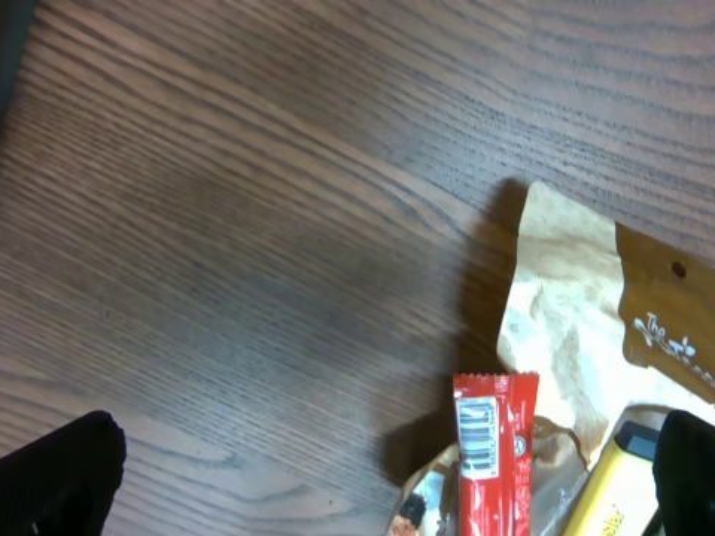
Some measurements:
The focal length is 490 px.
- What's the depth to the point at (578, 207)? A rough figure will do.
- 20 cm, roughly.
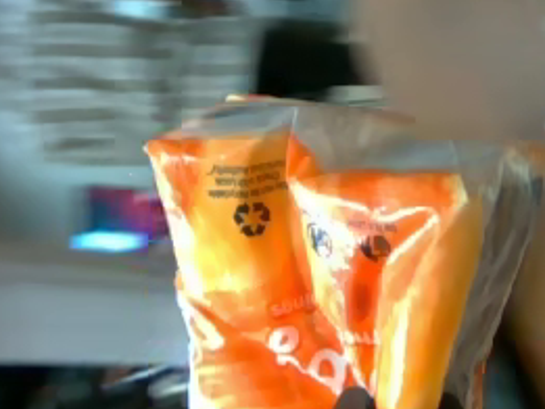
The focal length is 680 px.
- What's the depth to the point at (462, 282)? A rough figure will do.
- 8 cm, roughly.
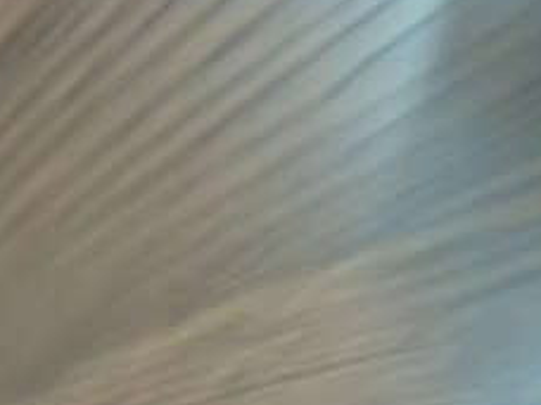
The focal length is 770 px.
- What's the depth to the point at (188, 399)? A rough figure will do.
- 30 cm, roughly.
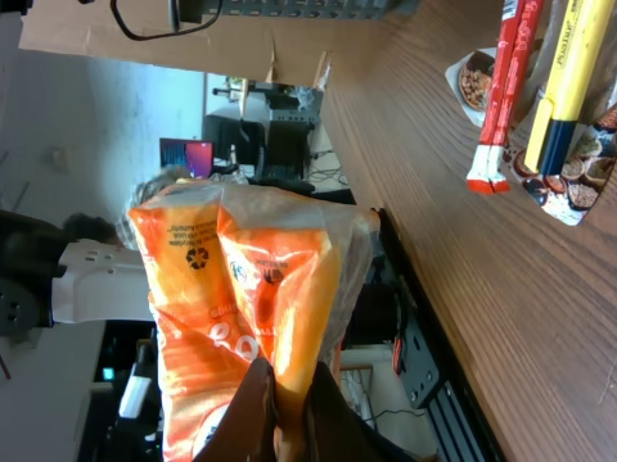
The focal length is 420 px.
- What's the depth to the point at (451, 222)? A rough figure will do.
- 42 cm, roughly.
